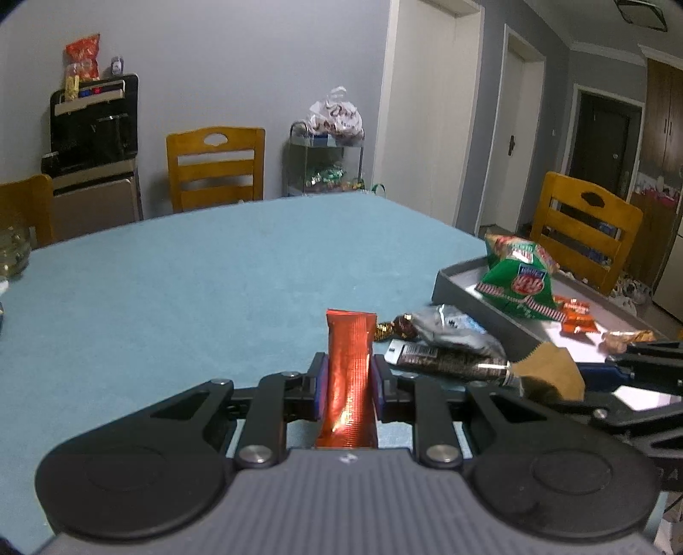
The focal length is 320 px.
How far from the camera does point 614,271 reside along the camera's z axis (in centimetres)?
82.2

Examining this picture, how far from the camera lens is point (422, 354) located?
0.27 metres

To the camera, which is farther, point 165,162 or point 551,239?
point 165,162

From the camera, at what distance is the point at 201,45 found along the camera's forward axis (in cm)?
100.3

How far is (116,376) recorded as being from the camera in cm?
21.2

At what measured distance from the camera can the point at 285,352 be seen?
271 mm

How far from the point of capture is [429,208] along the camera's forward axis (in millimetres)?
2426

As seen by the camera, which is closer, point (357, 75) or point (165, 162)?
point (165, 162)

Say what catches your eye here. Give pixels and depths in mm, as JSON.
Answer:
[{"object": "long red foil stick packet", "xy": [349, 375], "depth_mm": 145}]

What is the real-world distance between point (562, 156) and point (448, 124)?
2.23 metres

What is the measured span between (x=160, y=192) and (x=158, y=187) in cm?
2.9

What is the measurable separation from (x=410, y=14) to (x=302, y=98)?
1.02 m

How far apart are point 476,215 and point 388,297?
2643 mm

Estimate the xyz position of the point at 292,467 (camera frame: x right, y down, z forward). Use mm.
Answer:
(-11, 37, 56)

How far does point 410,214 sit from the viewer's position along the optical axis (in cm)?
67.7

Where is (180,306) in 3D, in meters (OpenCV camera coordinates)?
(-0.181, 0.024, 0.312)

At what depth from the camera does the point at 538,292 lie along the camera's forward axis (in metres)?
0.31

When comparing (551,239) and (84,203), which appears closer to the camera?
(84,203)
